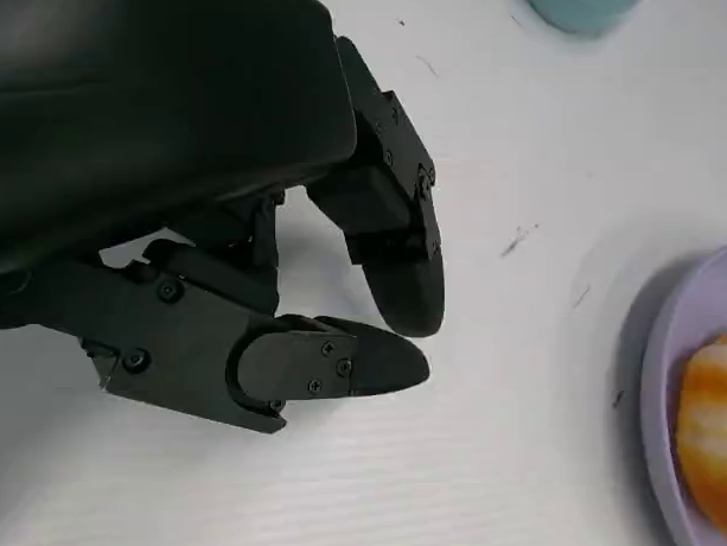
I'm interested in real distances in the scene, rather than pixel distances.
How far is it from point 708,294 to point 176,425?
0.871 ft

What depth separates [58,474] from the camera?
0.480 ft

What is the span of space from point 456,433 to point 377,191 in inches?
4.61

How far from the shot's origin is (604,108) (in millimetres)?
262

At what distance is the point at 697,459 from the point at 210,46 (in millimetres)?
240

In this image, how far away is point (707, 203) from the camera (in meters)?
0.272

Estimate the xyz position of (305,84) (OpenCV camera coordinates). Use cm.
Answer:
(-1.0, -3.1, 7.7)

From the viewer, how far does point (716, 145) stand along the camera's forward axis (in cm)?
28.8

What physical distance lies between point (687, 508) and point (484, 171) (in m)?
0.179

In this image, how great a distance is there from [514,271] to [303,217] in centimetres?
10.1

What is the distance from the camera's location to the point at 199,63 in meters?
0.064

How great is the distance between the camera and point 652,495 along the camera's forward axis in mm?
215

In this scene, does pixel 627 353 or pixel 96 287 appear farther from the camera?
pixel 627 353

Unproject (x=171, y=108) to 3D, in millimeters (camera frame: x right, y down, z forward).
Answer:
(-25, -21, 61)

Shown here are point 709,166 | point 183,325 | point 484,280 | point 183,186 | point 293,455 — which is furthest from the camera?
point 709,166

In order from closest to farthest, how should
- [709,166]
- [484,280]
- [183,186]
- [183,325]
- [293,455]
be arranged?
1. [183,186]
2. [183,325]
3. [293,455]
4. [484,280]
5. [709,166]

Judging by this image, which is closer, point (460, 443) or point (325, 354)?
point (325, 354)

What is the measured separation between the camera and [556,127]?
247 mm

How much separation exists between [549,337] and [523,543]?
8.8 cm

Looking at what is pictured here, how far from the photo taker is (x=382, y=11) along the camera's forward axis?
0.226 m

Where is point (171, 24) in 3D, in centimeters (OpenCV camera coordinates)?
(-2.6, -3.3, 6.2)

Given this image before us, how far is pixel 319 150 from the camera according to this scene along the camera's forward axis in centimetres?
7.8
